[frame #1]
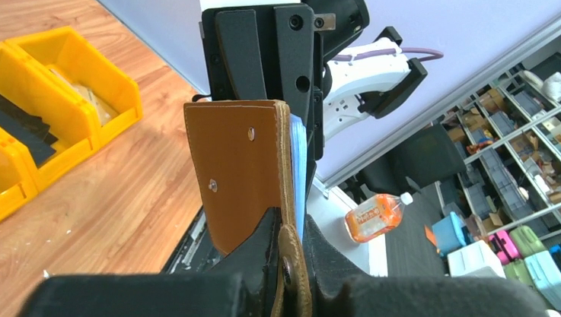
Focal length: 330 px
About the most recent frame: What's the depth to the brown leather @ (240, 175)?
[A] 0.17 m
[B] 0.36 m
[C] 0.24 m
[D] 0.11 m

A

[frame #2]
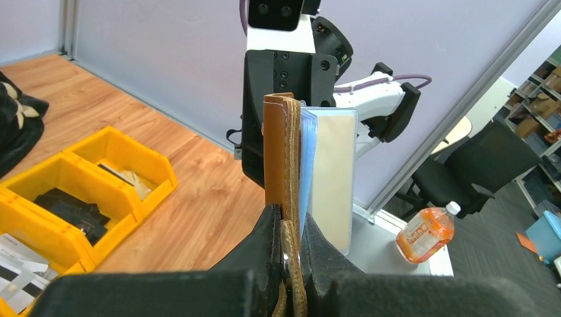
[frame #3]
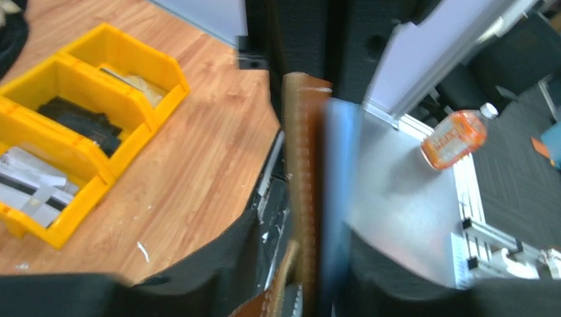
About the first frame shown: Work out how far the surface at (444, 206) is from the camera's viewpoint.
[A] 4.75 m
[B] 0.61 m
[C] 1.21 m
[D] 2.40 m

A

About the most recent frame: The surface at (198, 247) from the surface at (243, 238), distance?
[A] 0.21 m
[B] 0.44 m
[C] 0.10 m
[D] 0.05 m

B

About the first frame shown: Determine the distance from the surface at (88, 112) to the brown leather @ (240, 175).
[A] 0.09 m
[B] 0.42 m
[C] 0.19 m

B

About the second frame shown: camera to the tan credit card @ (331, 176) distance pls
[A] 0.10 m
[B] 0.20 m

B

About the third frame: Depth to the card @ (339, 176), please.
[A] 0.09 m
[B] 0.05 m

A

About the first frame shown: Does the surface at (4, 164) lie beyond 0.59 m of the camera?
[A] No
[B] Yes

A

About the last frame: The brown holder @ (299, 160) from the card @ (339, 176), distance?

0.01 m.

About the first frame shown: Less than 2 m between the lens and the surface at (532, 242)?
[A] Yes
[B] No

B

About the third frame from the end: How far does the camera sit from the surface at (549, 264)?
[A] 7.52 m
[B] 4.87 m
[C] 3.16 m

C

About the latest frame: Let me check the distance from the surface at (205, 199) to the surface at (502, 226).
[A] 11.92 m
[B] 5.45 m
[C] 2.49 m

C

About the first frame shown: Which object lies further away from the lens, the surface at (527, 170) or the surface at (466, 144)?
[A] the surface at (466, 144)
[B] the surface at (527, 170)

A

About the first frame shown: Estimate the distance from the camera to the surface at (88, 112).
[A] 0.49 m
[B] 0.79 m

A

